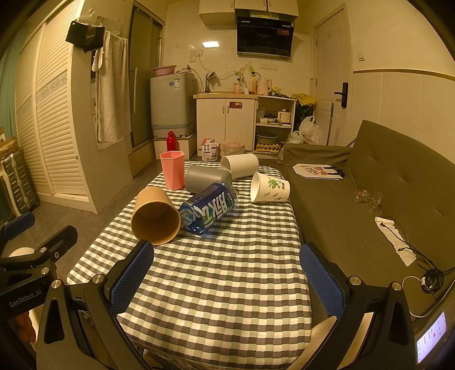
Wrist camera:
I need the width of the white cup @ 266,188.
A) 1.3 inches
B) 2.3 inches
B
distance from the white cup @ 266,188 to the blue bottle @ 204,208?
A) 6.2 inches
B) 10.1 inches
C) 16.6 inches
A
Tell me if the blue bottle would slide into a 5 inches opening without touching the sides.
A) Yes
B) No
A
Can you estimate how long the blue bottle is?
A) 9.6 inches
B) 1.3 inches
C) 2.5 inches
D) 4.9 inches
D
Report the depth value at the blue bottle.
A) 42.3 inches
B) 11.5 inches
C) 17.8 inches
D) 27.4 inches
B
